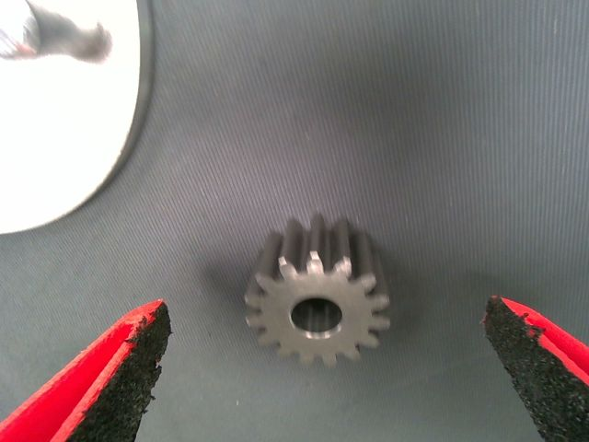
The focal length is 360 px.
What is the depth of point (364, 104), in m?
0.10
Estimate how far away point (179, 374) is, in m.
0.15
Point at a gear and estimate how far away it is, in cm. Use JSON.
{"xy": [316, 294], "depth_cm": 9.4}
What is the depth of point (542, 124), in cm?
9.8
